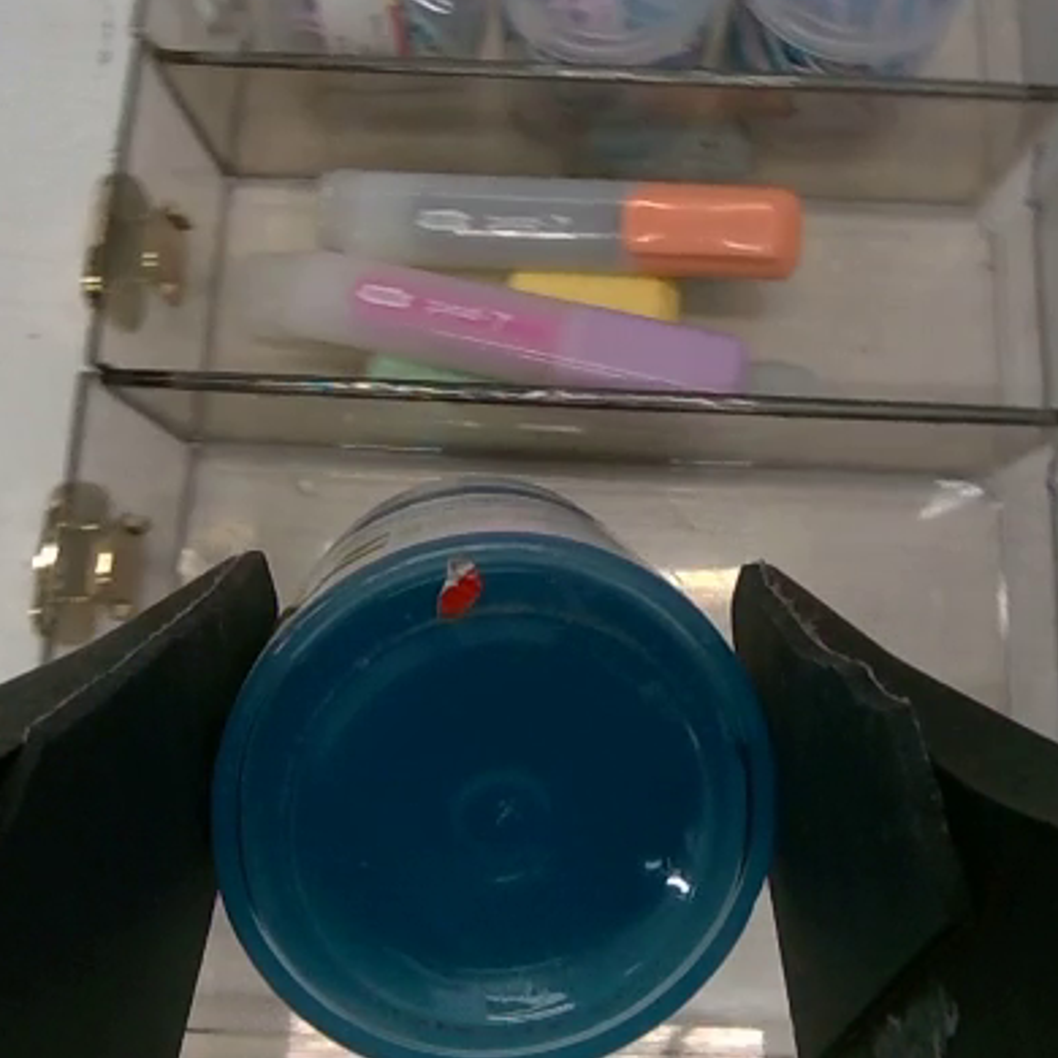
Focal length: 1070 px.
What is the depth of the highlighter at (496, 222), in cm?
28.6
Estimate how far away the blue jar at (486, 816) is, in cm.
10.9
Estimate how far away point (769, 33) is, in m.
0.261
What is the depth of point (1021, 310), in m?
0.300
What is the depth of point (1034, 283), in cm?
30.1
